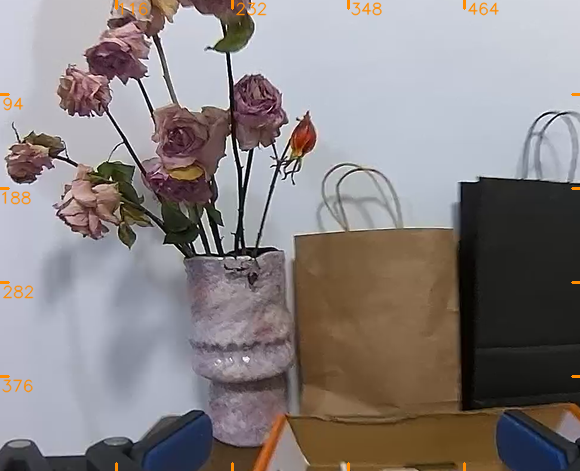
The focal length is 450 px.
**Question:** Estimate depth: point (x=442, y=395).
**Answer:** 49.5 cm.

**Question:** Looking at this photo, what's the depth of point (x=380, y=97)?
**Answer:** 58.7 cm.

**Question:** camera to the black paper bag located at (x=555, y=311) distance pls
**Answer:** 44.9 cm.

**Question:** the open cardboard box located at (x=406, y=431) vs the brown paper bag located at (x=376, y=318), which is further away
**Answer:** The brown paper bag.

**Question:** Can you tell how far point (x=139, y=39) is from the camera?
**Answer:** 38.0 cm.

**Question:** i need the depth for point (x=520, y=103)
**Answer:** 55.5 cm.

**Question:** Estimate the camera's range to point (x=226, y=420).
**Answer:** 51.6 cm.

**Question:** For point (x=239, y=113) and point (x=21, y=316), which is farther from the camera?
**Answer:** Point (x=21, y=316).

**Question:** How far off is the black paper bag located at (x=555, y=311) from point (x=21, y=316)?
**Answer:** 84.0 cm.

